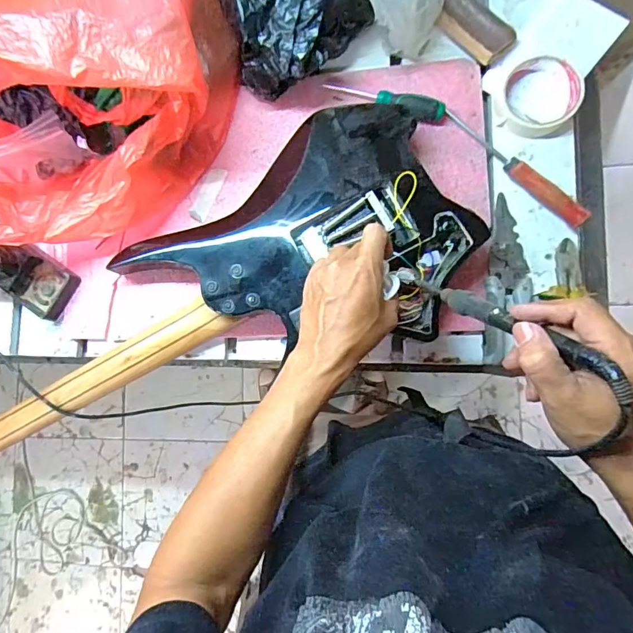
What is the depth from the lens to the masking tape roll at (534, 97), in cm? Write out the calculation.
Opposite edges: (494, 97), (584, 96)
Actual span across the view ≈ 10.5 cm
Apparent span = √((584 − 494)² + (97 − 96)²) = 90 px
Focal length ≈ 430 px
Distance from the camera = focal length × actual span ÷ apparent span = 430 × 10.5 ÷ 90 = 50.2 cm
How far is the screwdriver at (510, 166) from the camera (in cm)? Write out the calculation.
Opposite edges: (445, 112), (584, 223)
Actual span across the view ≈ 20.6 cm
Apparent span = √((584 − 445)² + (223 − 112)²) = 178 px
Distance from the camera = focal length × actual span ÷ apparent span = 430 × 20.6 ÷ 178 = 49.8 cm
